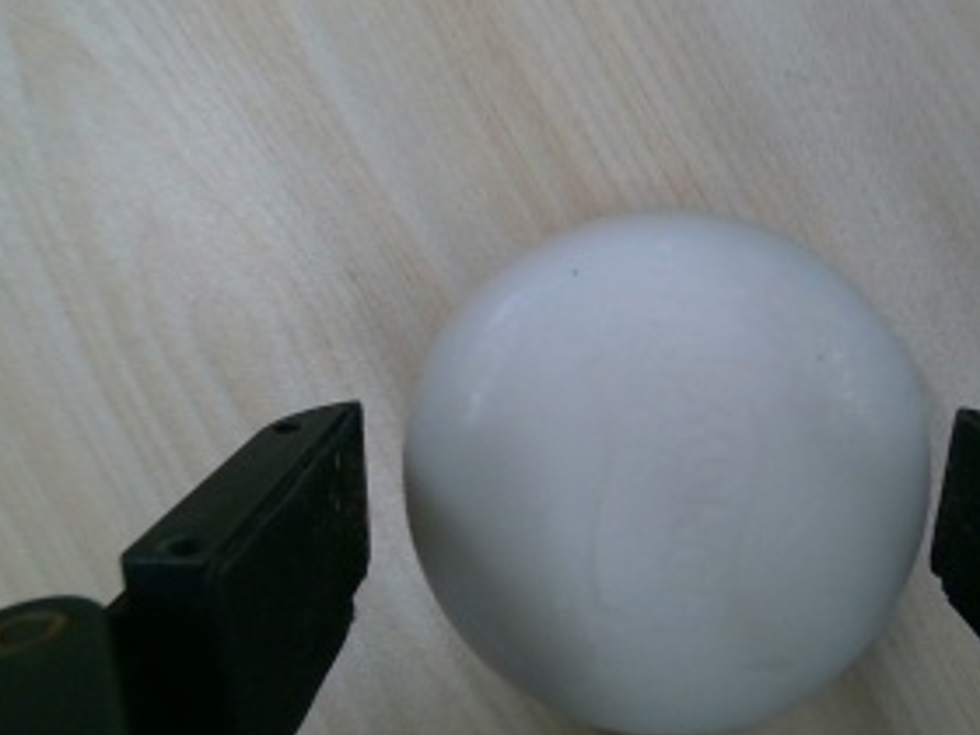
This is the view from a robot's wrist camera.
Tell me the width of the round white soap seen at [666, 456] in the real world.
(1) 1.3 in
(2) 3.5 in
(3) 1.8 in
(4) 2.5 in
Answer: 4
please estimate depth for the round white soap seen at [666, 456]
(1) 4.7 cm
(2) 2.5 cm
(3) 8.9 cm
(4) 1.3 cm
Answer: 3
